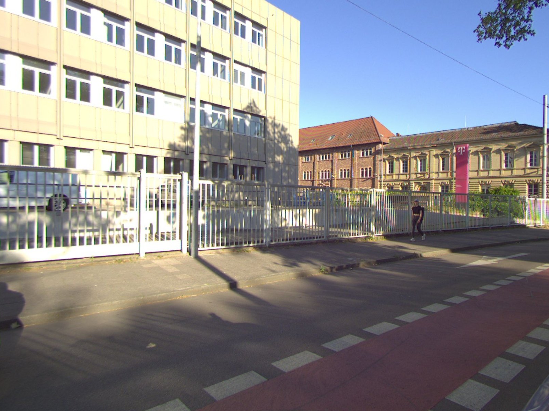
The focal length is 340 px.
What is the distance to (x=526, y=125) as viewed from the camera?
4428 centimetres

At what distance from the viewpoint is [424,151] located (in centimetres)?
5167

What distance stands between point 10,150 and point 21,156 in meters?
5.86

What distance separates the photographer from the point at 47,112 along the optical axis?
23.1 metres

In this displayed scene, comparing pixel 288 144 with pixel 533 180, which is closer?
pixel 288 144

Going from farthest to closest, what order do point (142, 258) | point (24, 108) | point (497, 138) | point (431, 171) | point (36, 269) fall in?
point (431, 171) > point (497, 138) > point (24, 108) > point (142, 258) > point (36, 269)

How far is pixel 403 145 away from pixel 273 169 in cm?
2729

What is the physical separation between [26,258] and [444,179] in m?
52.7

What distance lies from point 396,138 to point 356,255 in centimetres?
5432

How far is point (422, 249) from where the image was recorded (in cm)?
1094

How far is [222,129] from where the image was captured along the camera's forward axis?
107 feet

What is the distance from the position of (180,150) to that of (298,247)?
21.8m

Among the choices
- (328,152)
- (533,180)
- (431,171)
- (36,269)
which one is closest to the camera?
(36,269)

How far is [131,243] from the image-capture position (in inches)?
328

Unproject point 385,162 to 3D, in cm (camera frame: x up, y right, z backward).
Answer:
(704, 1888, -5685)

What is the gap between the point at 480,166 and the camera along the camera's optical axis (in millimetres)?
46243

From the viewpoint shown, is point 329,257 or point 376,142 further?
point 376,142

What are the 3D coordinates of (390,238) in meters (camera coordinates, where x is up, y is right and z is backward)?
(-1.27, 4.63, -13.31)

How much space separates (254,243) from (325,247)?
7.42 ft

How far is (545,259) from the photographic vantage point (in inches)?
371

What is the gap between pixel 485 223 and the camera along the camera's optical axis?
61.0ft

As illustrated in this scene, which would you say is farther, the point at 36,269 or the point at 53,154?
the point at 53,154

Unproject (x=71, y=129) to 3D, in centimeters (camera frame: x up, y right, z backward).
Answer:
(497, -1382, -2389)
